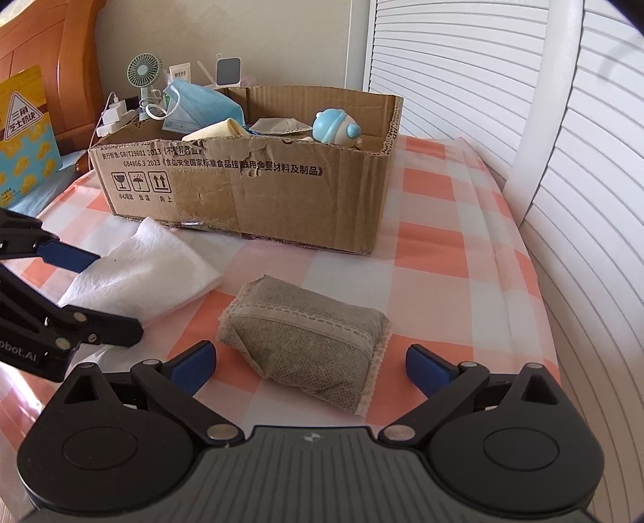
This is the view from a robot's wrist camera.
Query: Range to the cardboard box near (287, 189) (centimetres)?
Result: 18 cm.
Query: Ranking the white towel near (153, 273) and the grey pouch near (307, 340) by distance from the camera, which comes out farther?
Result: The white towel.
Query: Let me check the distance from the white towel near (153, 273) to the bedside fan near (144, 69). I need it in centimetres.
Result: 79 cm.
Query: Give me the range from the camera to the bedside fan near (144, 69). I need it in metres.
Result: 0.58 m.
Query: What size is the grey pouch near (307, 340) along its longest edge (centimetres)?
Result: 9 cm.
